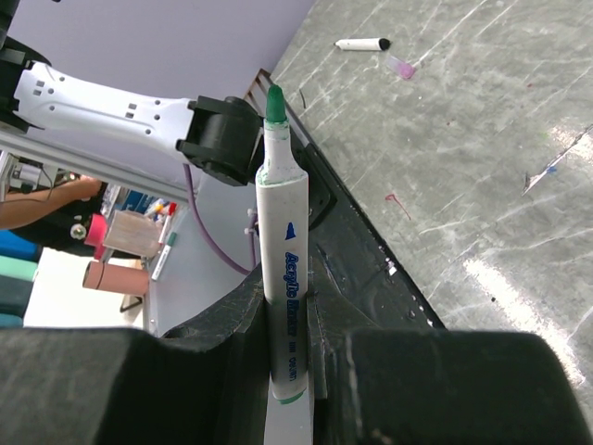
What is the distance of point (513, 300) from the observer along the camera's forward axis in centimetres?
24.1

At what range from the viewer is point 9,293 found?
7.318ft

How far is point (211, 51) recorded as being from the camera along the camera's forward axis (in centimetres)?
62.8

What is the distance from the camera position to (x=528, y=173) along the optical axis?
25.6cm

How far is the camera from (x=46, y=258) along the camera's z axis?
248.3 cm

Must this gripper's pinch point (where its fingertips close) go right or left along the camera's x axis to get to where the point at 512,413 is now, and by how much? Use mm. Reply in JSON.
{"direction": "right", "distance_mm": 23}

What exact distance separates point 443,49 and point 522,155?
0.149 m

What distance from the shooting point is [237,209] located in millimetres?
598

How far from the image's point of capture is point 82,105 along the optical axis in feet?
1.259

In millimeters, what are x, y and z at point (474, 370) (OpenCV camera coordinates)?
(15, 13, 32)

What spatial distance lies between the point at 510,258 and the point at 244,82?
1.902 feet

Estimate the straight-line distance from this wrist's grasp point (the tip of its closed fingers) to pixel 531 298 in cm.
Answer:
17.7

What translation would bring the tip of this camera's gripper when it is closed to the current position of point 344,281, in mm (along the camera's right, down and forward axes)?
(46, 42, 215)

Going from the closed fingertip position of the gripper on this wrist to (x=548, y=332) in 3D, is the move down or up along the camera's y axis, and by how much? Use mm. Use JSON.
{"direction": "down", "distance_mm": 50}

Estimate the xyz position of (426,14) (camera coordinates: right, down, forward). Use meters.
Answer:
(0.131, -0.219, 0.382)

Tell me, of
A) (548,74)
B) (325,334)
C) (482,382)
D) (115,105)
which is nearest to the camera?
(482,382)

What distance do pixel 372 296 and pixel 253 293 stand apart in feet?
0.811

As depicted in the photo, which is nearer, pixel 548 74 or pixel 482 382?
pixel 482 382

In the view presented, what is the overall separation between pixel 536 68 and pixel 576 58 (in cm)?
2.5

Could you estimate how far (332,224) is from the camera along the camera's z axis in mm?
405

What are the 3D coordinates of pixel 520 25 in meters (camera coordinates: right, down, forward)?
(0.177, -0.159, 0.293)

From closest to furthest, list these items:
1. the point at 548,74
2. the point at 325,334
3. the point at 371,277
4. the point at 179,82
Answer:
the point at 325,334
the point at 548,74
the point at 371,277
the point at 179,82

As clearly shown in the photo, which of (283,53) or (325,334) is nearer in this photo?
(325,334)

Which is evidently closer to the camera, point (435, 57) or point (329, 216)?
point (435, 57)

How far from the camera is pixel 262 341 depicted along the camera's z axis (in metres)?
0.098

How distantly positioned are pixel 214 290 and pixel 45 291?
2.342 metres

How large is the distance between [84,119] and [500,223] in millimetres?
412
